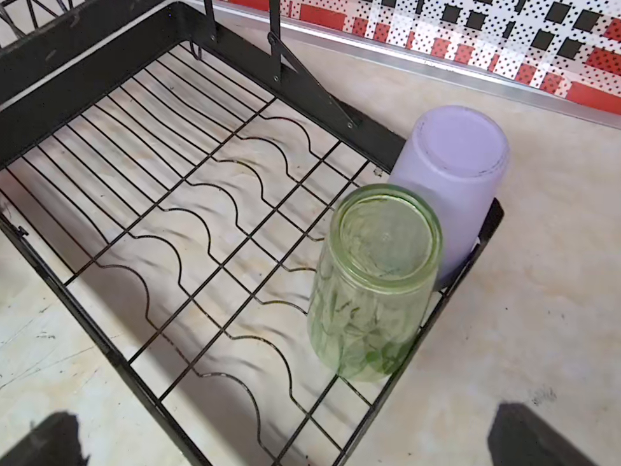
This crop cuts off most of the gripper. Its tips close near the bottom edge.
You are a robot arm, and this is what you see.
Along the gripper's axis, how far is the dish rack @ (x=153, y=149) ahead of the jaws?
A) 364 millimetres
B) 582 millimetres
A)
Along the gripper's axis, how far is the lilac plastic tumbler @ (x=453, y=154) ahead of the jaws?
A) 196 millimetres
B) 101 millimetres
A)
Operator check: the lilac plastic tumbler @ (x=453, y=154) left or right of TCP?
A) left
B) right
B)
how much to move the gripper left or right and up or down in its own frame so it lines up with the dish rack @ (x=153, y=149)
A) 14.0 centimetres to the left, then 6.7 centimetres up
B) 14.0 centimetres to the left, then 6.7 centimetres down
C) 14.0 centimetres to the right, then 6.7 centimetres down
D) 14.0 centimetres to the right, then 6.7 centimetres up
B)
